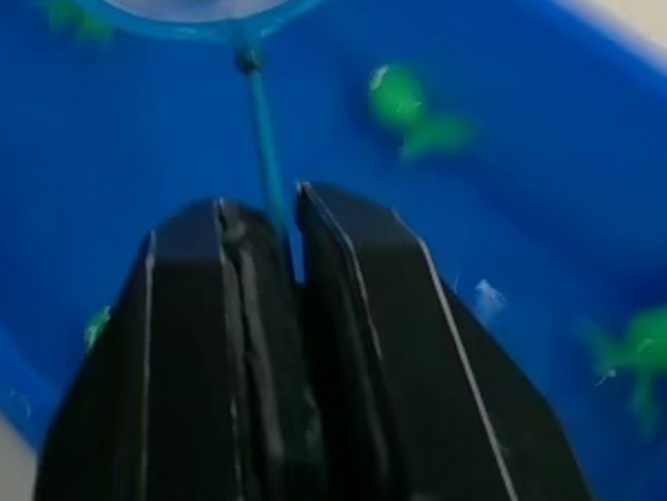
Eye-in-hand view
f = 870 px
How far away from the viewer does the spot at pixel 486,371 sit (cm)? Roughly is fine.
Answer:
It's roughly 7 cm from the lens.
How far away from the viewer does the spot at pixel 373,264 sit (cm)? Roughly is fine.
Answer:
It's roughly 7 cm from the lens.
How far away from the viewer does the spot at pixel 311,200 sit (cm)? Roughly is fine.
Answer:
It's roughly 8 cm from the lens.
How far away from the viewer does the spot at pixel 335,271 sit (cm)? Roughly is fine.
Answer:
It's roughly 7 cm from the lens.
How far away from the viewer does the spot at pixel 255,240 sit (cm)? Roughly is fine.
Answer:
It's roughly 8 cm from the lens.
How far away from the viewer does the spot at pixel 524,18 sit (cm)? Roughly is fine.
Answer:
It's roughly 26 cm from the lens.
